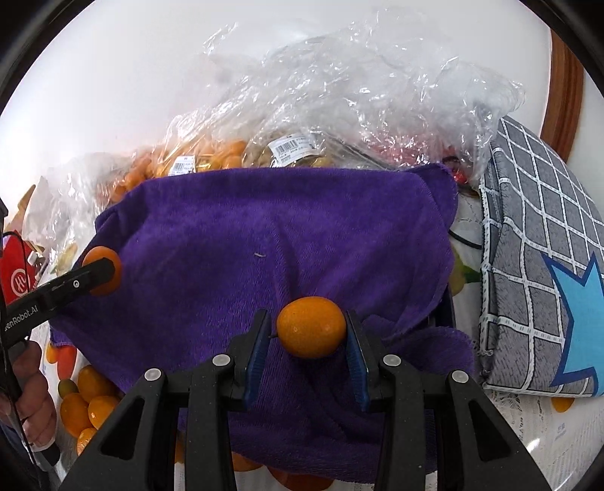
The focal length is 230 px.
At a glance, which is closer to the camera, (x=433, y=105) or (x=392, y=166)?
(x=433, y=105)

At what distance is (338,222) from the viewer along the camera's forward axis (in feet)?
0.622

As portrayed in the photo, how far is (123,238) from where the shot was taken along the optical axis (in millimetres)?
211

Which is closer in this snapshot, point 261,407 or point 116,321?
point 261,407

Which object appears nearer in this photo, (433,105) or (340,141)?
(433,105)

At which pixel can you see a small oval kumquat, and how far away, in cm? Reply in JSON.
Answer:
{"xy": [311, 326], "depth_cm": 10.3}

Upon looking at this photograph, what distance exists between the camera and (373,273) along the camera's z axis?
0.497 feet

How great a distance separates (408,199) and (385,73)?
0.457 ft

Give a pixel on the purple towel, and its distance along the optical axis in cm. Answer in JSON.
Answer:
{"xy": [264, 246], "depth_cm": 18.2}

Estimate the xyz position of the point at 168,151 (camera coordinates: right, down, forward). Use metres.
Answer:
(-0.215, -0.164, 0.290)

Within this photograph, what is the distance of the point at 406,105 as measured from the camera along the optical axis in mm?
178

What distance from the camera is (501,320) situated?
0.321ft

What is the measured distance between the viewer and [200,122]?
0.278 m

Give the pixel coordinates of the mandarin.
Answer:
[100,253]

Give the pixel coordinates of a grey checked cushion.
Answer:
(540, 264)

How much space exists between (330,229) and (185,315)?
0.427 ft

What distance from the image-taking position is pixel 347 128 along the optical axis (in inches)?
8.69

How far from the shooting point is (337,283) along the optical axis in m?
0.150

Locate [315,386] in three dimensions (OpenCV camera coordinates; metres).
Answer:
(0.005, 0.067, 0.107)

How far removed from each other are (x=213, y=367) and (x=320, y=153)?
21.1cm

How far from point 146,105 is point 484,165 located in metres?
0.514
